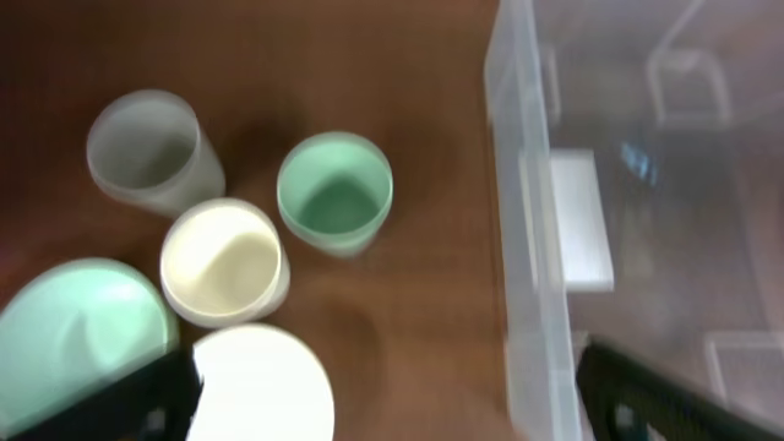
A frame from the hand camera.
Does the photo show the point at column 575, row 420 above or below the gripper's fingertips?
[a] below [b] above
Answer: [a]
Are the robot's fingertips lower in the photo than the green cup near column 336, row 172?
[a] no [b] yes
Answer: [b]
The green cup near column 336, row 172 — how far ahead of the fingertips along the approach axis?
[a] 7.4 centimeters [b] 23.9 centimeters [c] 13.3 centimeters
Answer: [b]
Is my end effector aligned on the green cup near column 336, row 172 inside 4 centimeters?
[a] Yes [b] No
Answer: [b]
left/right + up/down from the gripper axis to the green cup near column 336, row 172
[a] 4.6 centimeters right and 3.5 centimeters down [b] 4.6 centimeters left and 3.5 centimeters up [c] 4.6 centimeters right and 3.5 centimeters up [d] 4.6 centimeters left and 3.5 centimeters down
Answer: [d]
